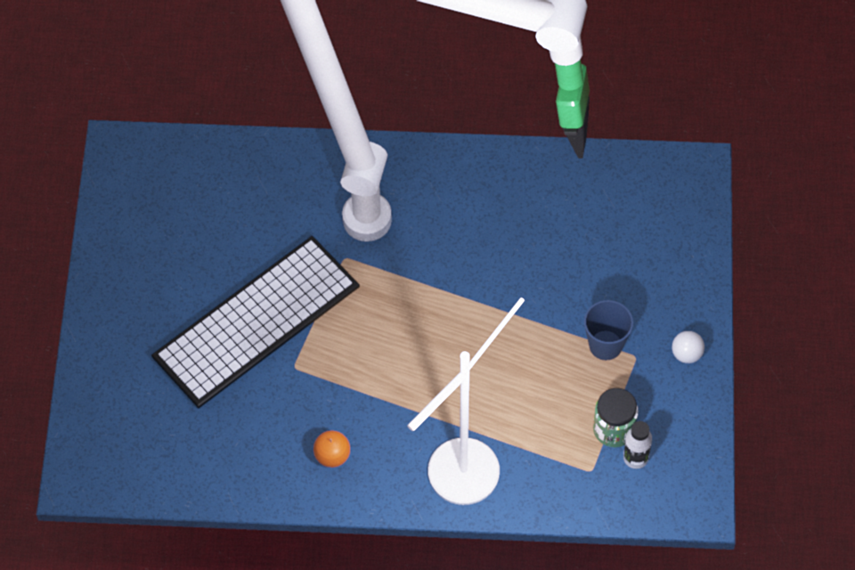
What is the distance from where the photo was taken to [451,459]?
13.738 ft

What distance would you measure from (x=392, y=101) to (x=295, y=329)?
108.6 centimetres

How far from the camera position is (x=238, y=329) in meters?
4.303

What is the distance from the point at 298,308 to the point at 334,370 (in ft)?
0.420

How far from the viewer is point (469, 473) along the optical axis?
417.5cm

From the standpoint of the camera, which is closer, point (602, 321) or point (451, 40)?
point (602, 321)

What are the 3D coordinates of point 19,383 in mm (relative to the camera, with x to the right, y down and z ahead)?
(-812, 196, 4971)

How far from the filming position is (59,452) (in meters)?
4.215

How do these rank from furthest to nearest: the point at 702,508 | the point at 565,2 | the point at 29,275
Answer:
the point at 29,275 → the point at 702,508 → the point at 565,2

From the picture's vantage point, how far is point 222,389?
426.0 centimetres

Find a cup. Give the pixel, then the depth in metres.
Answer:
(607, 329), 4.304 metres

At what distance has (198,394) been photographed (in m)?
4.244

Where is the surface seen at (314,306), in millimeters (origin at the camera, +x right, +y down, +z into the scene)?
(-195, 38, 4322)

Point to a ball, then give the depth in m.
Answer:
(688, 346), 4.240 m

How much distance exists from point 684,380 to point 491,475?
378 millimetres

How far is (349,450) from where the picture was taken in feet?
13.700

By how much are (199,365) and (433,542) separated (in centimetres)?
75.5

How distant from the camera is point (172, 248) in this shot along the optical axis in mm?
4399

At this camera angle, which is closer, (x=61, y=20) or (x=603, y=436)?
(x=603, y=436)
